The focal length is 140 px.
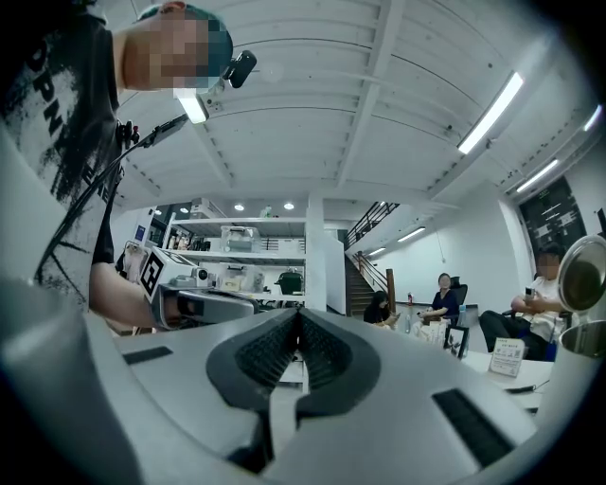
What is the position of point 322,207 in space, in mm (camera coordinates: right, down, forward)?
(342, -527, 2260)

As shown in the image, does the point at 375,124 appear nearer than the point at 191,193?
Yes

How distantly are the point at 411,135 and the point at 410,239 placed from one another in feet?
13.169

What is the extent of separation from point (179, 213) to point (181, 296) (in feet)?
32.189

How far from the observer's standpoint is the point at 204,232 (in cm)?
208.6

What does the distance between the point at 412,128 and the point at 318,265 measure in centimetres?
224.7

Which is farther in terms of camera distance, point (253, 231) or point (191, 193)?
point (191, 193)

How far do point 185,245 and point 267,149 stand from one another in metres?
1.736

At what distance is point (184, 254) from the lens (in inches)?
60.51

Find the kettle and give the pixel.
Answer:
[584, 326]

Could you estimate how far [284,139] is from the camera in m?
1.688

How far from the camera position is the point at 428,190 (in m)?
2.351

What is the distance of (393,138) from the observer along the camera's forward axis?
58.92 inches

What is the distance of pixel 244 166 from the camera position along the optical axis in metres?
2.125

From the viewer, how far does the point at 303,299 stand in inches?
54.03

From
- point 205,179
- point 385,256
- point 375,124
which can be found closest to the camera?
point 375,124

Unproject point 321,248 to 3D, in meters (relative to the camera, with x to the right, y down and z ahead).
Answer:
(0.289, 0.115, 2.020)

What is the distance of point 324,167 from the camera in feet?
7.116
